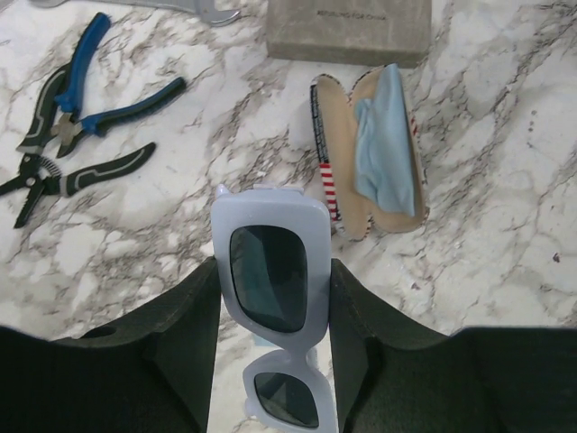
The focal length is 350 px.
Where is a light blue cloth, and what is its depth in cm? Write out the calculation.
Pixel: (383, 176)
Edge pixels: (378, 83), (386, 210)
Size in pixels = √((386 - 378)² + (210 - 83)²) = 127 px
Physical size ≈ 12.3 cm
Depth = focal length · physical size / size in pixels = 350 · 12.3 / 127 = 33.9 cm
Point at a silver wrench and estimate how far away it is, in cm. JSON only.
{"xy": [223, 20], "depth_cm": 36.6}
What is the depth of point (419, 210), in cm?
32.1
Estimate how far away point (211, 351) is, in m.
0.119
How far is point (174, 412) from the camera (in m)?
0.082
